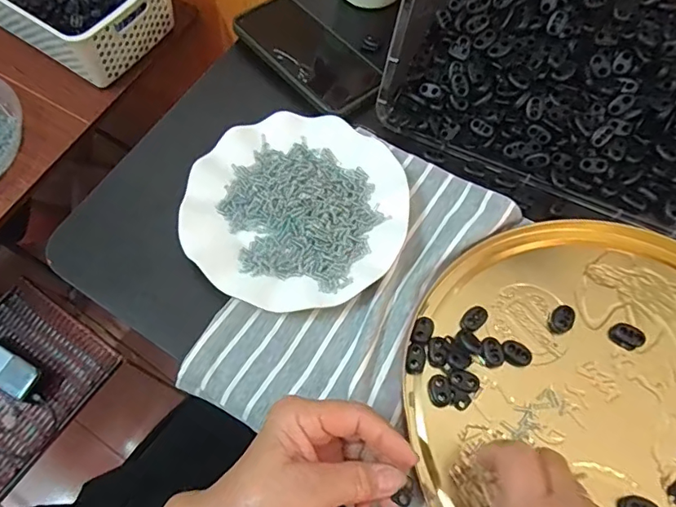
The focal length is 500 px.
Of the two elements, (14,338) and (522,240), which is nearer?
(522,240)

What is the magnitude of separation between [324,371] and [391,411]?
0.056 metres

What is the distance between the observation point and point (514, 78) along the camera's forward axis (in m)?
0.446

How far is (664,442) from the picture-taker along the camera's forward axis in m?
0.379

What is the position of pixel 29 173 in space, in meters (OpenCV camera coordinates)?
(-0.455, -0.118, 0.693)

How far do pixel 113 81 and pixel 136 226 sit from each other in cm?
37.2

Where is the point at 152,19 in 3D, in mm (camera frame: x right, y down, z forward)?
(-289, -363, 746)

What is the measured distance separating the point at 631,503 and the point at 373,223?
0.846 feet

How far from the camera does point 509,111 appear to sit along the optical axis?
1.492 ft

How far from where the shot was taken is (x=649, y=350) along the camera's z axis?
1.325ft

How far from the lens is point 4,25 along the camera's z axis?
2.448 feet

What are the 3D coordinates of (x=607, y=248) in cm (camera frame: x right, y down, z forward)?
(21.6, -0.4, 43.8)

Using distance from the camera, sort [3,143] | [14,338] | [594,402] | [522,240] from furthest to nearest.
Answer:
1. [14,338]
2. [3,143]
3. [522,240]
4. [594,402]

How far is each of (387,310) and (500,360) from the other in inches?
3.48

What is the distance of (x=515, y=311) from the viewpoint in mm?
412

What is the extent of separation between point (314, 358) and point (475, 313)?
0.130m

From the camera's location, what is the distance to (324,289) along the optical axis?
0.391 metres

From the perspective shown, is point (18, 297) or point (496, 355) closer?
point (496, 355)

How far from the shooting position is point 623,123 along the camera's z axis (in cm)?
45.1

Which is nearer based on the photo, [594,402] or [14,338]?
[594,402]

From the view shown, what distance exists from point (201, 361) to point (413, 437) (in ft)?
0.543

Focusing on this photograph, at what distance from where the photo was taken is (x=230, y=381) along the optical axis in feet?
1.231

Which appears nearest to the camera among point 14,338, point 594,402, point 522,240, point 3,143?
point 594,402
